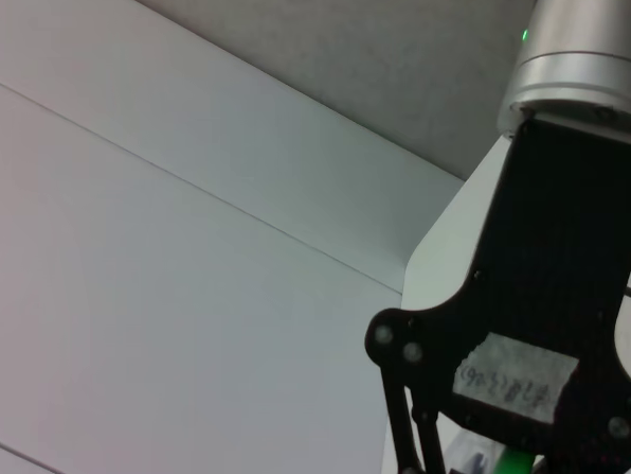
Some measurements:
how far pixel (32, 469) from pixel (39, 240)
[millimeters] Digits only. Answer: 210
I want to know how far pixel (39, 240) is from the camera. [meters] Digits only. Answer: 0.576
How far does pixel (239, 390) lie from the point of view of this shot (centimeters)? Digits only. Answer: 56.7
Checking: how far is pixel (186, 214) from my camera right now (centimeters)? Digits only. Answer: 68.4
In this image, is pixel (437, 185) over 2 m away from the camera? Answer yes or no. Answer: No
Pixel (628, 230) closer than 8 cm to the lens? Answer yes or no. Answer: No
